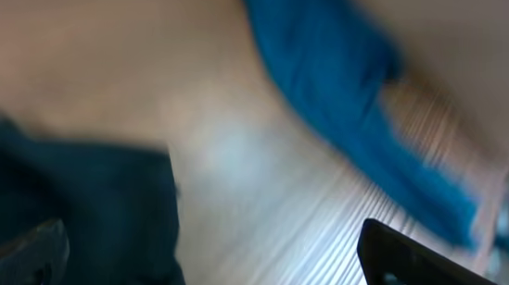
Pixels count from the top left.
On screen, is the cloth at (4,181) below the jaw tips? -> no
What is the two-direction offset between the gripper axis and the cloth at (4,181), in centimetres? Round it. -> 18 centimetres left, then 8 centimetres down
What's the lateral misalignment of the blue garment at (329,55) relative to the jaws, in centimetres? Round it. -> 18 centimetres right
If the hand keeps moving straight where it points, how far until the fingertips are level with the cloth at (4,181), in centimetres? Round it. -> 14 centimetres
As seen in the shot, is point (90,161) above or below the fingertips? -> above
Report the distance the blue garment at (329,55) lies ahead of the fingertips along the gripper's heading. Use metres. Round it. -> 0.41 metres
